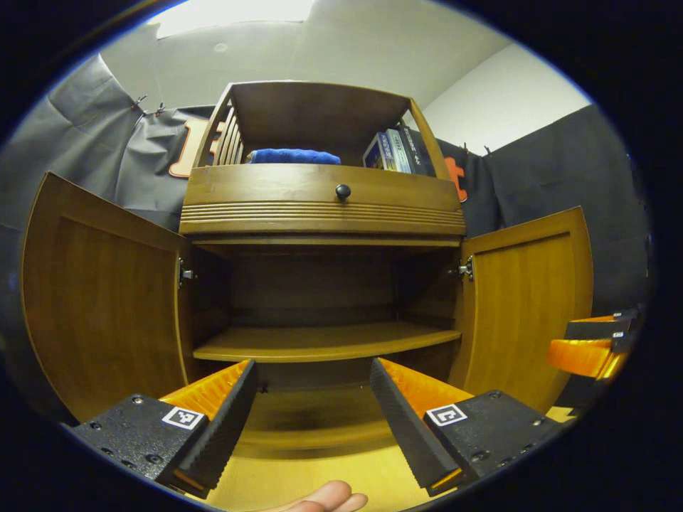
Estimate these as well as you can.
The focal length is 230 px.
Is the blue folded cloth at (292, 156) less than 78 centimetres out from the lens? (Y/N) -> Y.
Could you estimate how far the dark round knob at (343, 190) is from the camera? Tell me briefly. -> I'd say 35.0 centimetres.
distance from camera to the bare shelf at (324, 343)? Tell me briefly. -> The bare shelf at (324, 343) sits about 41.0 centimetres away.
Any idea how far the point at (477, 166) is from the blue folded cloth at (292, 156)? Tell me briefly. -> Approximately 109.9 centimetres.
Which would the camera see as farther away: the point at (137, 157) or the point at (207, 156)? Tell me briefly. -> I think the point at (137, 157).
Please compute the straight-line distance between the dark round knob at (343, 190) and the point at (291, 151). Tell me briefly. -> Around 15.6 centimetres, point to point.
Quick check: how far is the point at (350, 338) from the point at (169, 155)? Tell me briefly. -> It's about 88.7 centimetres.
